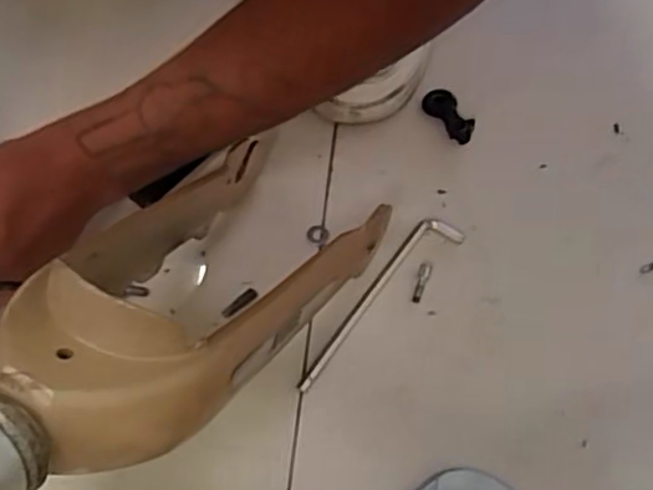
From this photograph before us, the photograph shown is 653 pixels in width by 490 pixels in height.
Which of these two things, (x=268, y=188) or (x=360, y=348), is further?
(x=268, y=188)

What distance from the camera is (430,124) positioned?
481 millimetres

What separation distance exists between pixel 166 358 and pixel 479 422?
0.191m

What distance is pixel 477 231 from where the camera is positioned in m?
0.445

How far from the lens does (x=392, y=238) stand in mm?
446

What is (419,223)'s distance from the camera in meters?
0.449

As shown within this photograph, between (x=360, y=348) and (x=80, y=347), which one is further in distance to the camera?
(x=360, y=348)

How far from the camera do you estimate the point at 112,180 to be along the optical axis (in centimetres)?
40.9

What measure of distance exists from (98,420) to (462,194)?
0.272 meters

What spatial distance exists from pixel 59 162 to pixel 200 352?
0.516ft

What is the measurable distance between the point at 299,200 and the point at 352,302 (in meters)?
0.079

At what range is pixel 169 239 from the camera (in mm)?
397

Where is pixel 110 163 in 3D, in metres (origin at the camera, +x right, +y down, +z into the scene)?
(-0.116, -0.044, 0.394)

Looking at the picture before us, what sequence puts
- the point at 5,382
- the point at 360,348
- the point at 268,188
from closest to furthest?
1. the point at 5,382
2. the point at 360,348
3. the point at 268,188

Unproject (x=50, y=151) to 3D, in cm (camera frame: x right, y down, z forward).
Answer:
(-14.5, -4.9, 38.6)

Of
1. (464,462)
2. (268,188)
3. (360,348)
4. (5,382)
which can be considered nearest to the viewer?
(5,382)

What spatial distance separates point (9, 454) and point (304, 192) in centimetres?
25.9

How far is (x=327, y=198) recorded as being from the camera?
1.518ft

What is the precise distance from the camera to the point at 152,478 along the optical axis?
390 mm

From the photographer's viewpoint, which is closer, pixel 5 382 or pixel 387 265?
pixel 5 382

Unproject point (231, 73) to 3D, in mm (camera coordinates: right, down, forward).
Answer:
(-49, -89, 380)

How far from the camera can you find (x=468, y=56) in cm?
50.4

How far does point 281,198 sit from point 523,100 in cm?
18.1
